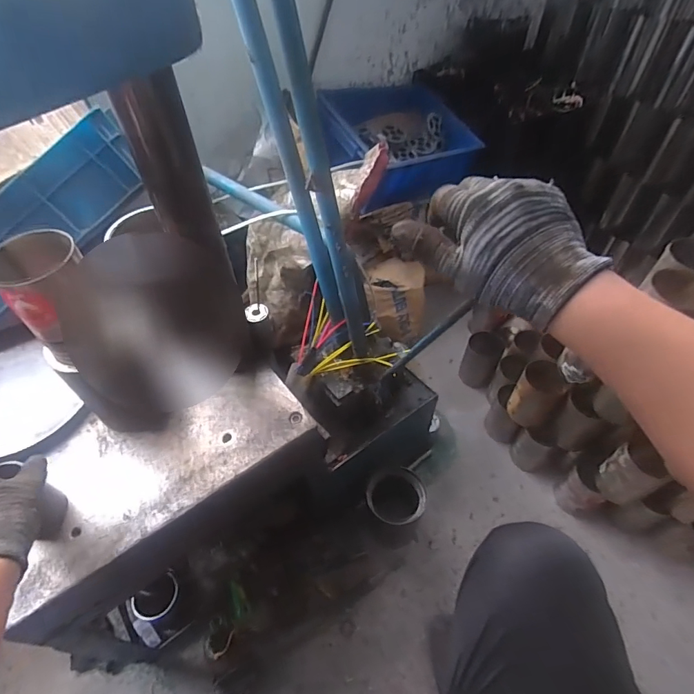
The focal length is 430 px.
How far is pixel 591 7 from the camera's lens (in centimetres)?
122.6

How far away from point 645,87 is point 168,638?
66.89 inches

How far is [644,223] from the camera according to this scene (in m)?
1.325

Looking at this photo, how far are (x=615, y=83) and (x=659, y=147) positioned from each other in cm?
20.4

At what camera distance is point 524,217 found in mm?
335

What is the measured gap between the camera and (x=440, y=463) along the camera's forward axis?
1.022m

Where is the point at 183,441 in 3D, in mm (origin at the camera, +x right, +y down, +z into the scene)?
(-238, 140, 608)

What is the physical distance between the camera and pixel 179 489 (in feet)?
1.845

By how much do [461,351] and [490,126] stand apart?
637mm

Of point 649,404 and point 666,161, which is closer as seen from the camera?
point 649,404

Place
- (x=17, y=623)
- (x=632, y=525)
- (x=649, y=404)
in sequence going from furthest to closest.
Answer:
(x=632, y=525) > (x=17, y=623) > (x=649, y=404)

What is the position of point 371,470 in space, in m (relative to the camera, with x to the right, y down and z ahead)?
(0.052, 0.279, 0.943)

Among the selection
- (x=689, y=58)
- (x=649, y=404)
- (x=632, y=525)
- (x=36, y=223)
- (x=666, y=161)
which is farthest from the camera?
(x=666, y=161)

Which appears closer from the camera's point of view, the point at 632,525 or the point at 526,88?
the point at 632,525

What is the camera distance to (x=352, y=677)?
75.6 centimetres

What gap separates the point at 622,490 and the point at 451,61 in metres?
1.276

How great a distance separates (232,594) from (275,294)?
1.975 ft

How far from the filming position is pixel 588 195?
1420mm

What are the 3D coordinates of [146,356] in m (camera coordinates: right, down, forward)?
(-0.291, 0.017, 0.613)

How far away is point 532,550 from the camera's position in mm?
500

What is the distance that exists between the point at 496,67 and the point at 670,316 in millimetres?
1228

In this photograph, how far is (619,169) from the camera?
133.5cm

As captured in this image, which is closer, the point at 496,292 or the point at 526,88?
the point at 496,292
